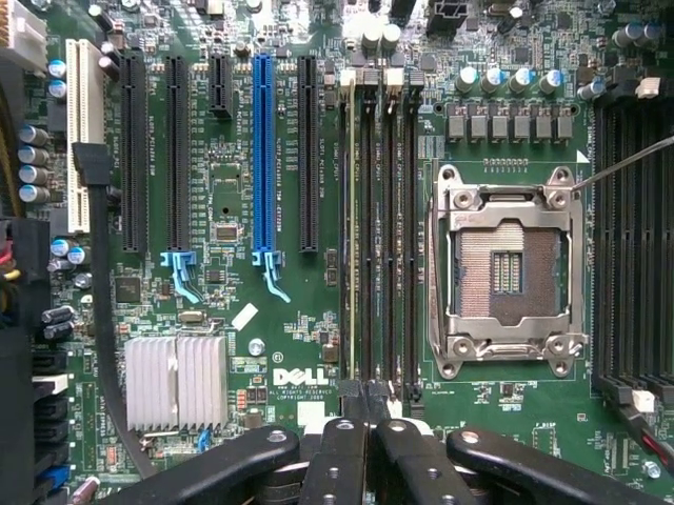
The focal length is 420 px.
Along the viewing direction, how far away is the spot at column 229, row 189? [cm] 19.9 cm
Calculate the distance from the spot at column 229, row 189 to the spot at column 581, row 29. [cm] 19.0 cm
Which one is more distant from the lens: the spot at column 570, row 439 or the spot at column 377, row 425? the spot at column 570, row 439
